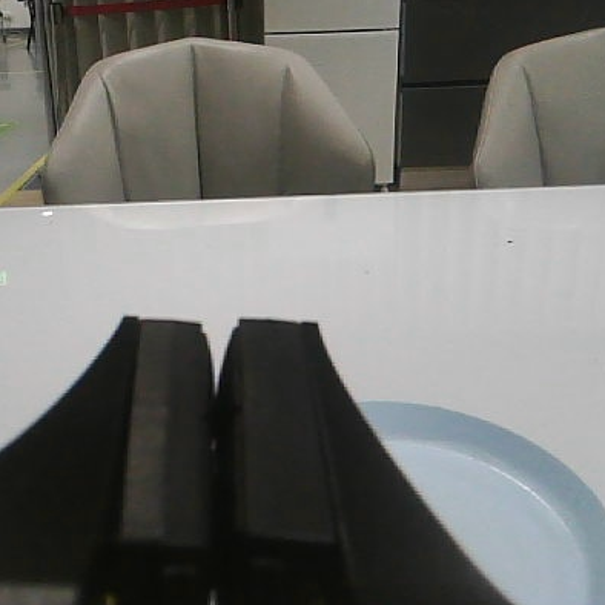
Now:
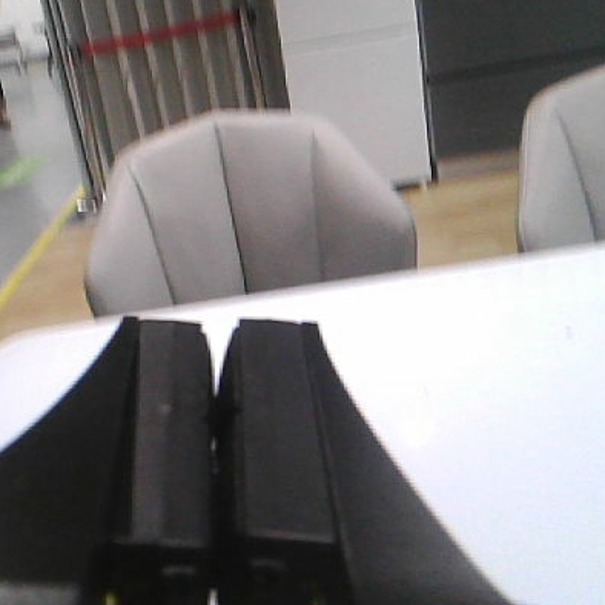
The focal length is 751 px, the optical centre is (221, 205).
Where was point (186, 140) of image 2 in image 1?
[161, 56]
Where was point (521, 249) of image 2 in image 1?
[476, 187]
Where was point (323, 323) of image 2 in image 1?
[275, 219]
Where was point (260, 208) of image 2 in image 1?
[226, 134]
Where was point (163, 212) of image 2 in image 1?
[129, 125]
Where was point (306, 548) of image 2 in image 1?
on the gripper
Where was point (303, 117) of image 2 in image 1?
[278, 50]
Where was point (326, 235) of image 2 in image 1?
[288, 167]
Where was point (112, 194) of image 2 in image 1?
[81, 100]
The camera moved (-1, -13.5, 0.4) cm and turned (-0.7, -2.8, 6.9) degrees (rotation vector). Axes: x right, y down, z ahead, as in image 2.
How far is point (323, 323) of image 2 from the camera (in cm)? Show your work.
In image 1: (275, 219)
Lens distortion: small
Corrected for the turn = (275, 219) rotated by (0.7, 2.8, -6.9) degrees = (313, 201)
Parallax in y = 201 - 323 = -122 px
Pixels from centre = 201 - 205 = -4 px
Depth = (focal length * move down - pixels from centre * move ahead) / parallax = (751 * (-13.5) - (-4) * 0.4) / (-122) = (-10138.5 - (-1.6)) / (-122) = -10136.9 / (-122) = 83.1 cm
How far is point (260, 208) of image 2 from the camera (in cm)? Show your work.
In image 1: (226, 134)
Lens distortion: small
Corrected for the turn = (226, 134) rotated by (0.7, 2.8, -6.9) degrees = (254, 122)
Parallax in y = 122 - 208 = -86 px
Pixels from centre = 122 - 205 = -83 px
Depth = (focal length * move down - pixels from centre * move ahead) / parallax = (751 * (-13.5) - (-83) * 0.4) / (-86) = (-10138.5 - (-33.2)) / (-86) = -10105.3 / (-86) = 117.5 cm
